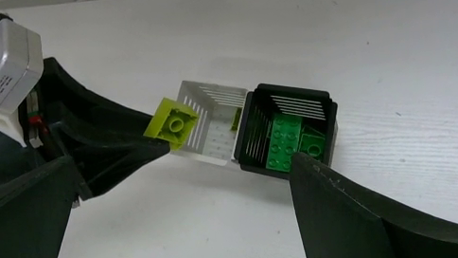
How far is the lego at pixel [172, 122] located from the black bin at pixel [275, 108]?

~0.140m

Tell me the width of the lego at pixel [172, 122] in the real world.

~0.037m

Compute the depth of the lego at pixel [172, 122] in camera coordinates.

~0.324m

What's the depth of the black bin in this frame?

~0.412m

